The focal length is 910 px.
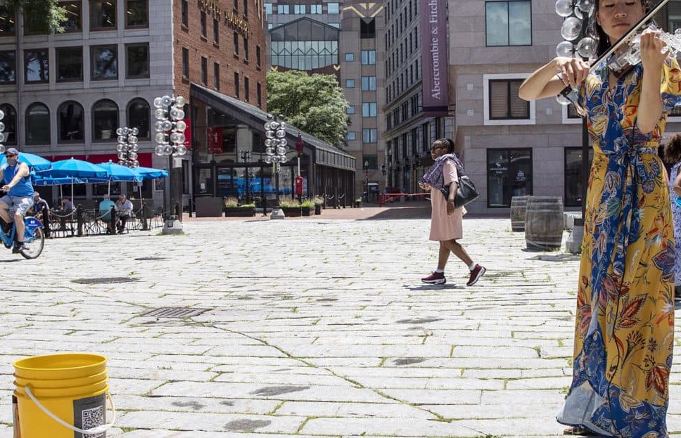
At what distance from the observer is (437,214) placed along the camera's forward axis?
425 inches

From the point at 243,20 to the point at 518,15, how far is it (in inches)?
923

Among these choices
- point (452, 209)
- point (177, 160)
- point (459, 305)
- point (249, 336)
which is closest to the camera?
point (249, 336)

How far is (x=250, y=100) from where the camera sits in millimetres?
61582

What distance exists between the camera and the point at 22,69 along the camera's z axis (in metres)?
47.8

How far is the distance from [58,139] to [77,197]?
357 centimetres

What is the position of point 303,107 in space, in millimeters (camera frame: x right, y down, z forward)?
(-2971, -8997, 73361)

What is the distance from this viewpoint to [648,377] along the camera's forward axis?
11.7 feet

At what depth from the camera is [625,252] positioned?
3605mm

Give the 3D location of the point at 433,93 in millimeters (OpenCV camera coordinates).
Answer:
(5069, -6852, 49867)

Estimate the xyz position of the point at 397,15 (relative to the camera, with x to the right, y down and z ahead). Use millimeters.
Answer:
(4781, -17142, 76943)

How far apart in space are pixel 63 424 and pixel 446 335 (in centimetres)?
415

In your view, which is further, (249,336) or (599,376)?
(249,336)

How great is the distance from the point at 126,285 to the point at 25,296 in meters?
1.52

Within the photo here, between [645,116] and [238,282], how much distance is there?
8687 mm

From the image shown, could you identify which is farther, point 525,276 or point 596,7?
point 525,276

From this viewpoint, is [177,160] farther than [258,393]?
Yes

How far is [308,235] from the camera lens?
81.0 feet

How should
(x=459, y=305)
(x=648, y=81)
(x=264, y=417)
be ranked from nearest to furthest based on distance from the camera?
(x=648, y=81) < (x=264, y=417) < (x=459, y=305)

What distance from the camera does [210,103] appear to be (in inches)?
1891

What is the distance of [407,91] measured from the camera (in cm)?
7345

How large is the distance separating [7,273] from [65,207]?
13944 mm

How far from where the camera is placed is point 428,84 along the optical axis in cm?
4947
